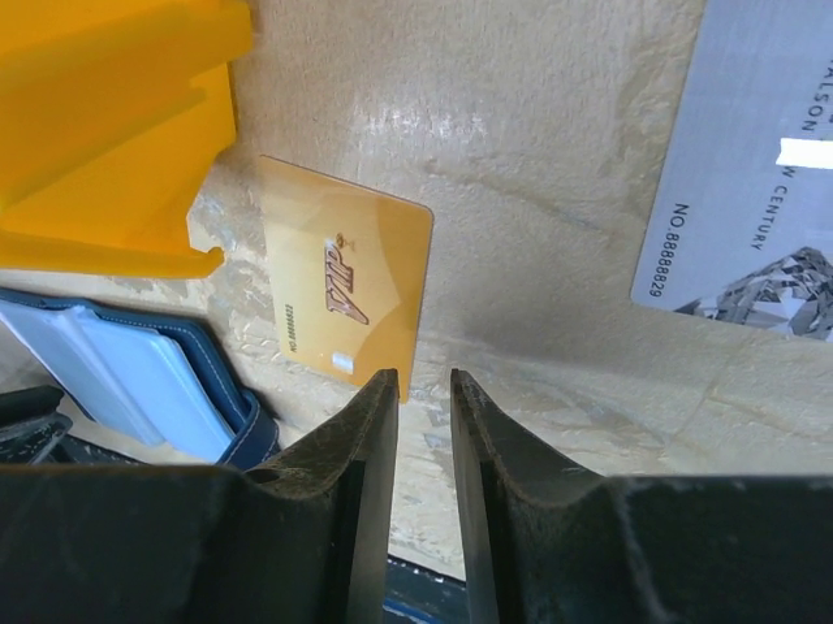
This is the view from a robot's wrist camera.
1. To crop this photo so the amber credit card at (348, 243) is cut out but the grey card at (738, 239) stays in, which side should be trimmed: right or left?
Left.
2. If the amber credit card at (348, 243) were pushed straight toward the grey card at (738, 239), which way would it move from the camera's view, right or left?
Right.
